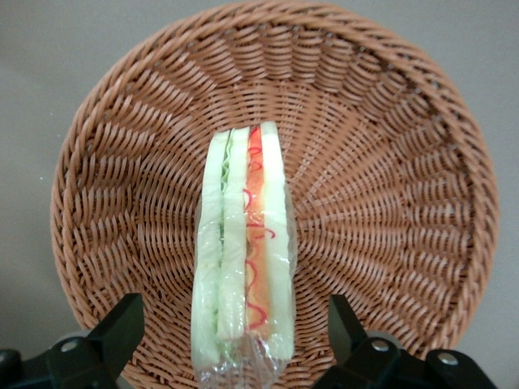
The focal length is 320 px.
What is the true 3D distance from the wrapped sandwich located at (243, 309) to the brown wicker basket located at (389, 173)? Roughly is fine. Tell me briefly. Approximately 159 mm.
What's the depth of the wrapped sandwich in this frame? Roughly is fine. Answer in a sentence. The camera is 146 mm from the wrapped sandwich.
